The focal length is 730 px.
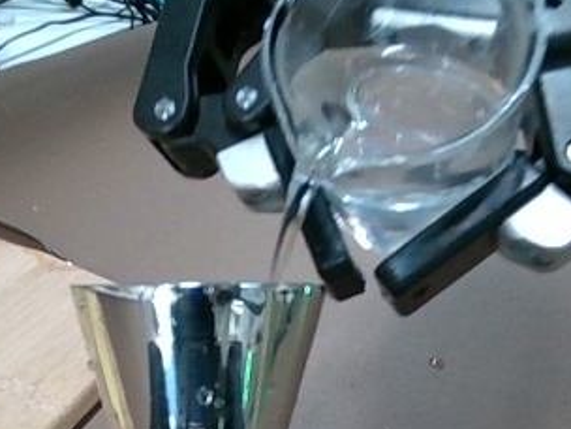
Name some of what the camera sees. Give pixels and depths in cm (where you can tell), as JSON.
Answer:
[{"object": "beaker", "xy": [406, 81]}, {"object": "shiny metal jigger", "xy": [194, 382], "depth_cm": 11.5}]

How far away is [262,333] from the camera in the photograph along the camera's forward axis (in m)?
0.12

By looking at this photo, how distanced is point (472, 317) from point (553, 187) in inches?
12.40

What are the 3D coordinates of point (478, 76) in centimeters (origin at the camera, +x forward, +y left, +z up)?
(16.9, -4.3, 3.0)

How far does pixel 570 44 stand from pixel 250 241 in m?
0.34

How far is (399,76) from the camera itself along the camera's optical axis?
17.5cm

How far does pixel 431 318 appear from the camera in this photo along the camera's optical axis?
46.0 centimetres

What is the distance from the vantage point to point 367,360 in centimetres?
40.9

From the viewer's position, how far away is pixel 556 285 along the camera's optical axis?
536 mm

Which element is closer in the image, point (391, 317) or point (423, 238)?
point (423, 238)

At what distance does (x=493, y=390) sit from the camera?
0.41 meters

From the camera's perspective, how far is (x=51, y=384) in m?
0.31

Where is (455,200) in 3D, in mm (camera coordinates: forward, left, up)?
(172, -39, 3)

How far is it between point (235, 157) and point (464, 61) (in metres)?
0.06

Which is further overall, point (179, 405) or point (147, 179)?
point (147, 179)

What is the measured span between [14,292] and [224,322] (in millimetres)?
277

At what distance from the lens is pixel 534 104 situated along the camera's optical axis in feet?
0.58

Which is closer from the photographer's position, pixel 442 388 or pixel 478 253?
pixel 478 253
